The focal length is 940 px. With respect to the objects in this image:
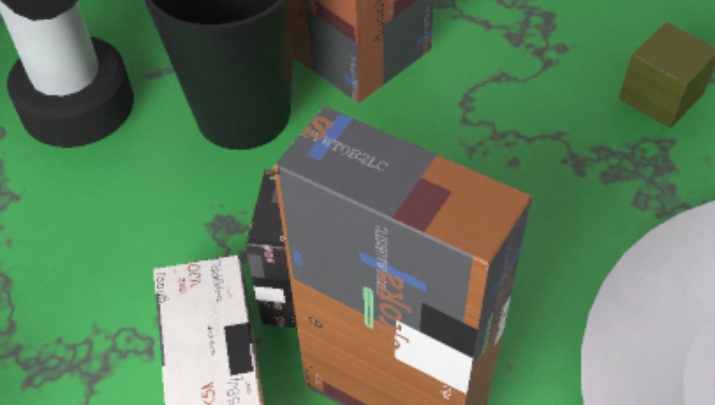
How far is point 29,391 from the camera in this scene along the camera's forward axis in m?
0.507

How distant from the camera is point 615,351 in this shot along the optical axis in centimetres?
49.9

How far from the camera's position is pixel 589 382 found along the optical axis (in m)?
0.485

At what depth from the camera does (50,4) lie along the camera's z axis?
1.747ft

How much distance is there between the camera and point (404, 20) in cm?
61.5

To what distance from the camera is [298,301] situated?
43.3 cm

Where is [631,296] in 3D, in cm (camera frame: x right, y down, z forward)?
(15.3, 5.3, 52.0)

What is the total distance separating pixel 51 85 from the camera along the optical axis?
0.588 metres

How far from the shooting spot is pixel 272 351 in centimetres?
51.9

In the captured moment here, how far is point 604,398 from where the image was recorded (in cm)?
48.1
